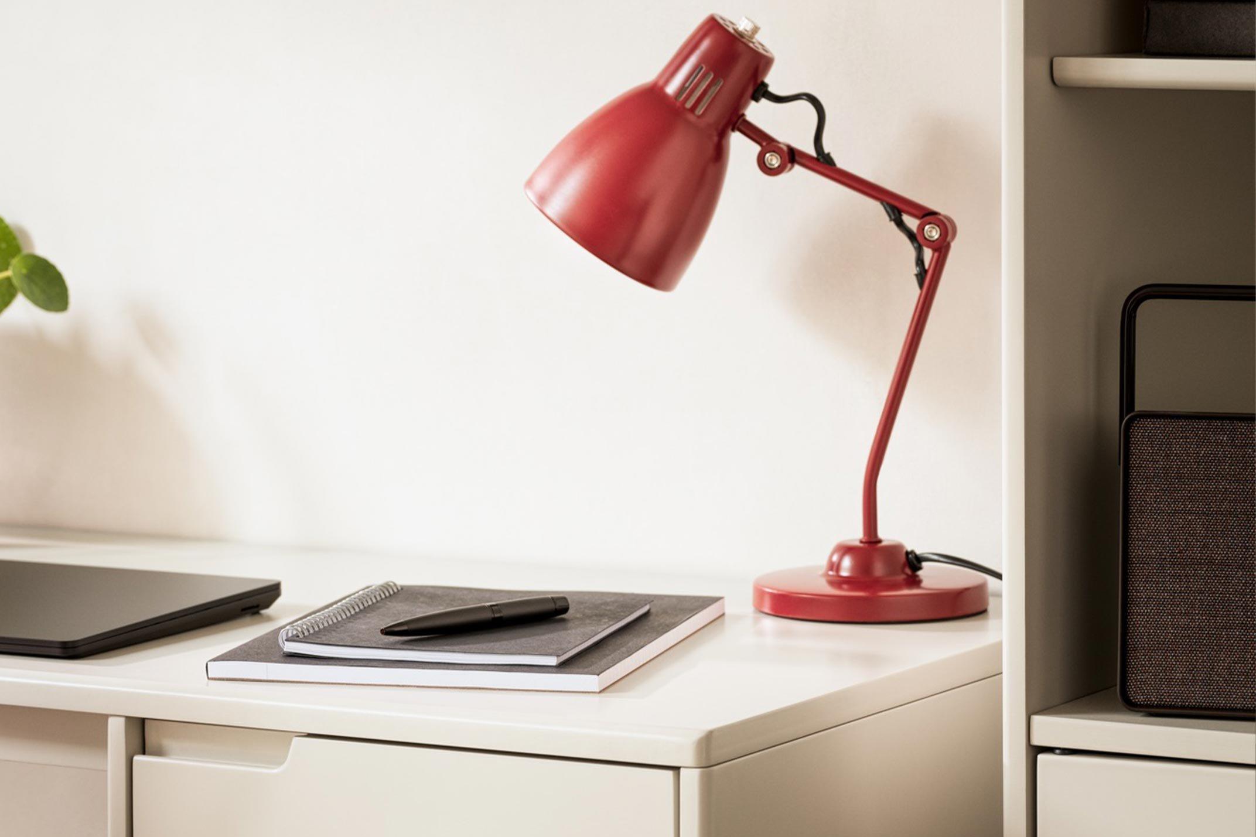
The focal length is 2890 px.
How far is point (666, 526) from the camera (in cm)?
246.8
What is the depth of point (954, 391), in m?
2.349
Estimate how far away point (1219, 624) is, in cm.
190.7
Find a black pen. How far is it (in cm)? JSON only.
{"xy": [481, 617], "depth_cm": 206.5}
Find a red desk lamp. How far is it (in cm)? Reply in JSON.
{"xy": [669, 217], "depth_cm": 217.6}
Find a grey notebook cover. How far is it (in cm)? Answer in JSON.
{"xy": [531, 678], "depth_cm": 195.1}
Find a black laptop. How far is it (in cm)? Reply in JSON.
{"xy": [62, 605], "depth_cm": 223.7}
